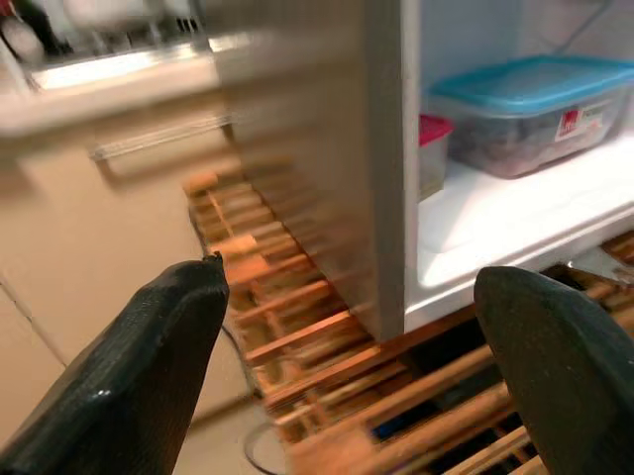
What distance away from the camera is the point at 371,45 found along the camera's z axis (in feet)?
0.577

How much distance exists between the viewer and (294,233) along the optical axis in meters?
0.418

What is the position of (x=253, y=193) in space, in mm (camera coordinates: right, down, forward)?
(-89, -57, 534)

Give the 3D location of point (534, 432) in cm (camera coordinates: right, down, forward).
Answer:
(4.2, 3.8, 7.8)

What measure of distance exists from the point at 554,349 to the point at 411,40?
15.1 cm

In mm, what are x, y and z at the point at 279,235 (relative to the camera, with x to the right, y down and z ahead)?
(-45, -2, 448)

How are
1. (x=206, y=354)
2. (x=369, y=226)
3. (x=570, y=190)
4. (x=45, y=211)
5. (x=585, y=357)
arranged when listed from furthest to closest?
(x=45, y=211)
(x=570, y=190)
(x=369, y=226)
(x=206, y=354)
(x=585, y=357)

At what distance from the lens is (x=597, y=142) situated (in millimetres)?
424

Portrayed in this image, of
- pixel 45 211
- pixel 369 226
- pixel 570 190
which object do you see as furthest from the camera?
pixel 45 211

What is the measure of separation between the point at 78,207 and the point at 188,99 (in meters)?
0.219

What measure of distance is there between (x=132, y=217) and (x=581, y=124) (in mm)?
594

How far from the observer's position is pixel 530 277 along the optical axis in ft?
0.271

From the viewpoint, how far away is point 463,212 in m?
0.355

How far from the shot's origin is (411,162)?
0.706 ft

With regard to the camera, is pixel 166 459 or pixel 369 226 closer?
pixel 166 459

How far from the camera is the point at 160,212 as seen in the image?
62.5 cm

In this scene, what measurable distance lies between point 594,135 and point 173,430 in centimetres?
50.9

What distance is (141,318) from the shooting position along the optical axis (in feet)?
0.217

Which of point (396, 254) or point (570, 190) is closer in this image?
point (396, 254)

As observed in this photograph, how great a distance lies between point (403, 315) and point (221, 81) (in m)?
0.374

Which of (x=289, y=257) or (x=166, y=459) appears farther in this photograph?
(x=289, y=257)

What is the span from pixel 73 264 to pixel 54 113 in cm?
22.8

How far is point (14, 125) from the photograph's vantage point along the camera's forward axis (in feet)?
1.620
